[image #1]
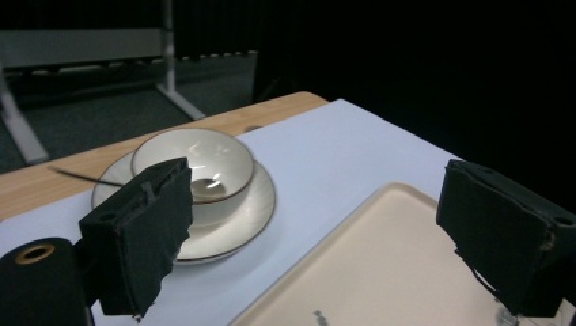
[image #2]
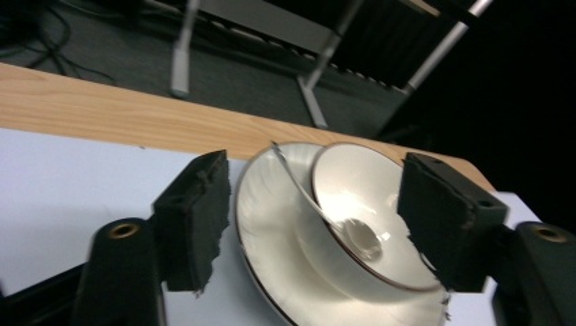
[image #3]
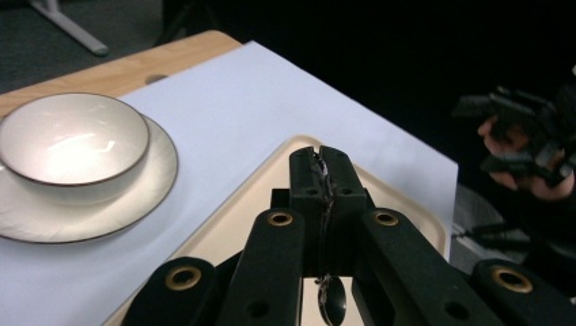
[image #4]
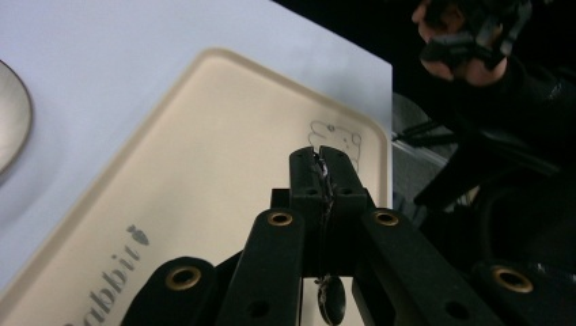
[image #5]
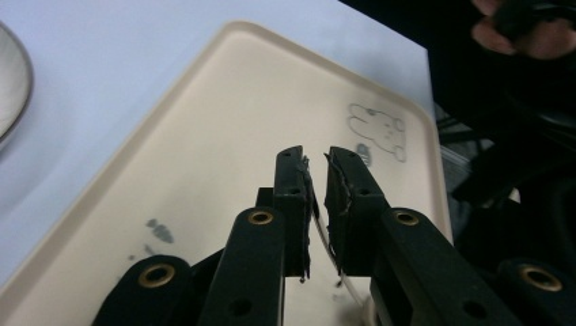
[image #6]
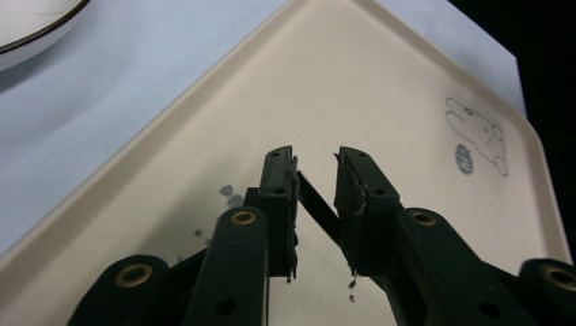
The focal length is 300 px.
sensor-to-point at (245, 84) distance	17 centimeters
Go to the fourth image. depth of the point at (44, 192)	22 centimeters
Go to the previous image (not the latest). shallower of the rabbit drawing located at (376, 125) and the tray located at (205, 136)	the tray
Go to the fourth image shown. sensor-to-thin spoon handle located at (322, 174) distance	9 centimeters
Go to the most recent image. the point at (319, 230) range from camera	14 centimeters
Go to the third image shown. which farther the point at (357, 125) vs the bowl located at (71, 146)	the point at (357, 125)
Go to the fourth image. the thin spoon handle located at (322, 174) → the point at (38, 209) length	23 centimeters
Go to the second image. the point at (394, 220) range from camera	23 centimeters
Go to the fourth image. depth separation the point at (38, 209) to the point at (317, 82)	22 centimeters
